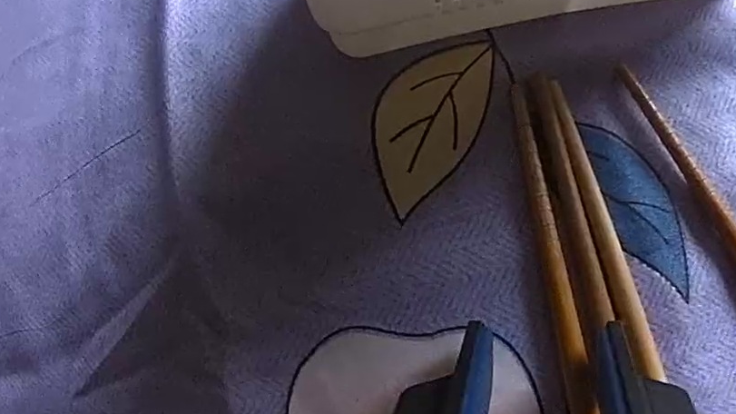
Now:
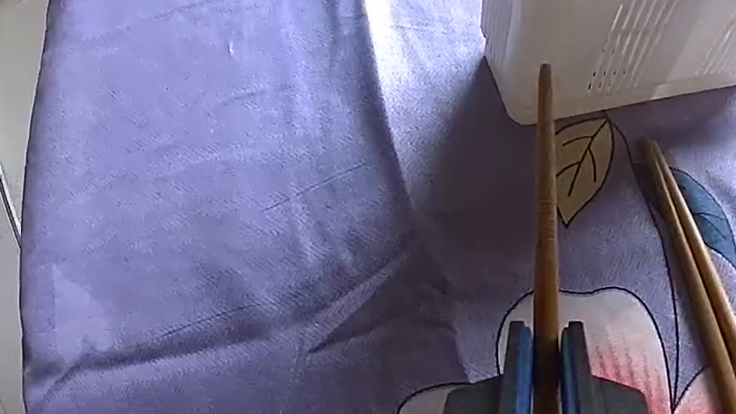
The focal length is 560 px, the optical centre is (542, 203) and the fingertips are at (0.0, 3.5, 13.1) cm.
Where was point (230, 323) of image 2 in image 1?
[5, 350]
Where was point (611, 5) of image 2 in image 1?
out of view
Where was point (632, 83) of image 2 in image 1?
out of view
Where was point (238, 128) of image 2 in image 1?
[26, 92]
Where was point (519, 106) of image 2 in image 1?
[338, 27]
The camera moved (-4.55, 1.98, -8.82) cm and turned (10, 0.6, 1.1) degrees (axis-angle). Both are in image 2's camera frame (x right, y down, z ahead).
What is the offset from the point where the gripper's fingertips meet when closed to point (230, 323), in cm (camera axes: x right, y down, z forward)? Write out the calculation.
In image 1: (5, 350)
Lens distortion: too large to triangulate
Depth by eye ≈ 18.1 cm
Right of the camera ≈ -11.6 cm
Down from the camera ≈ 4.5 cm
Offset = (right, down, depth) - fingertips = (-11.6, 4.5, 18.1) - (0.0, 3.5, 13.1) = (-11.6, 1.0, 5.0) cm
Between the fingers? no
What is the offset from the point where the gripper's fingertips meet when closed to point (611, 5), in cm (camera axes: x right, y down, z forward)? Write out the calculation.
In image 1: out of view, so can't triangulate
Depth by eye ≈ 17.4 cm
Right of the camera ≈ 2.3 cm
Down from the camera ≈ -6.5 cm
Offset = (right, down, depth) - fingertips = (2.3, -6.5, 17.4) - (0.0, 3.5, 13.1) = (2.3, -10.0, 4.3) cm
Between the fingers? no
